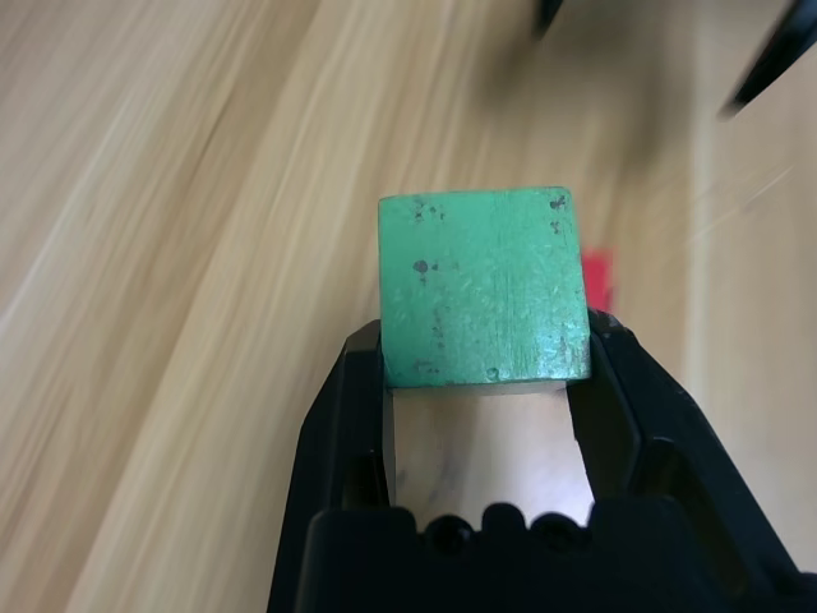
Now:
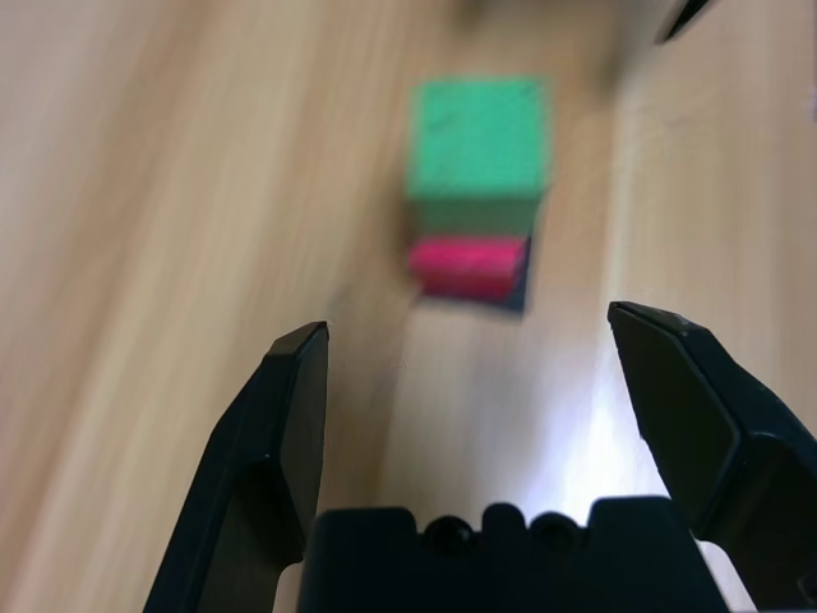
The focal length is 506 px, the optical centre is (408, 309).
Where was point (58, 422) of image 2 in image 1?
[102, 480]
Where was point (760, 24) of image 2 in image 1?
out of view
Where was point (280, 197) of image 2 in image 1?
[346, 253]
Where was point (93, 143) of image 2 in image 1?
[158, 189]
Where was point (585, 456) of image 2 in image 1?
hidden
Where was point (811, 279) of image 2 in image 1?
out of view
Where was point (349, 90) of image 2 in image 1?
[417, 149]
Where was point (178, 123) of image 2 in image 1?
[244, 173]
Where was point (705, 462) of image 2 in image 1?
on the gripper
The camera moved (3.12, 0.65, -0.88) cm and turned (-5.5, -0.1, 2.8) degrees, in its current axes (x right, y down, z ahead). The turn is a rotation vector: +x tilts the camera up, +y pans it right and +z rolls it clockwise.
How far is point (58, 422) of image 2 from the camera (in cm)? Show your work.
In image 1: (102, 480)
Lens distortion: small
Corrected for the turn = (102, 480) rotated by (5.5, 0.1, -2.8) degrees = (119, 441)
Disparity in x = 119 - 58 = 61 px
Pixels from centre = 119 - 408 = -289 px
Depth = (focal length * move right - pixels from centre * move ahead) / disparity = (506 * 3.12 - (-289) * (-0.88)) / 61 = (1578.72 - 254.32) / 61 = 1324.4 / 61 = 21.7 cm
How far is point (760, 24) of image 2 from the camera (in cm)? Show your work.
In image 1: out of view, so can't triangulate
Estimated depth ≈ 25.0 cm
